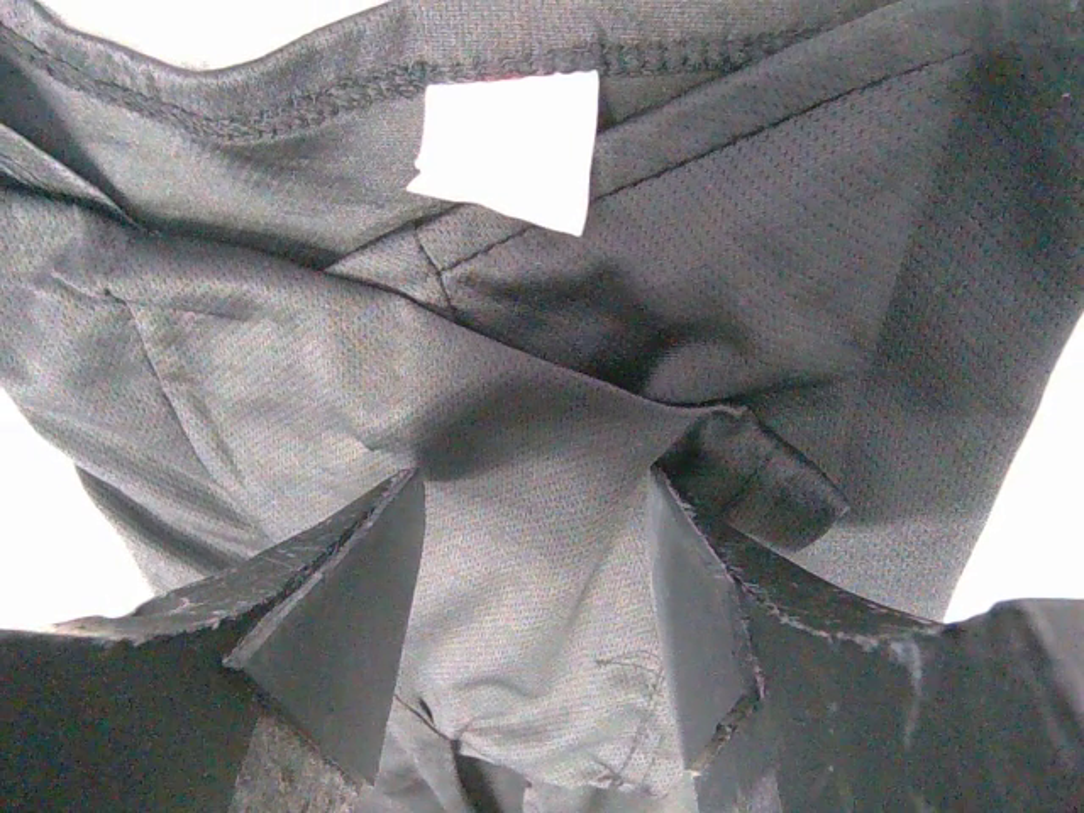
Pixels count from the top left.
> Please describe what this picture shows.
The picture shows a rumpled dark grey garment with a white tag, spread on a bright white surface beneath the two dark jaws of a gripper.
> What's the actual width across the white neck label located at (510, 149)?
The white neck label located at (510, 149): about 1.1 inches.
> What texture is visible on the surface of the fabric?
The fabric has a fine, mesh-like texture of small, closely spaced marks.
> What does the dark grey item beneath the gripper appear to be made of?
Knitted fabric
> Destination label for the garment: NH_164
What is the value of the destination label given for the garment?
NH_164
